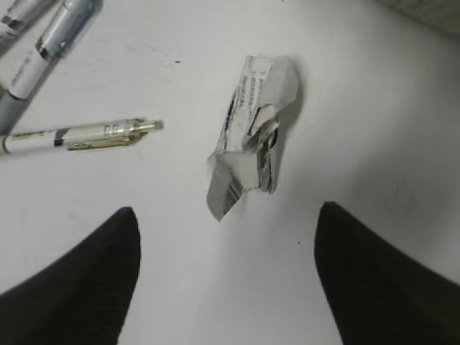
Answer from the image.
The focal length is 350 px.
How far forward along the gripper's pointing direction does the waste paper seen at (251,136) sit relative to the gripper's fingertips? No need to be exact. 6 cm
Need to know: does aligning with the waste paper seen at (251,136) require a leftward move of the jaws? No
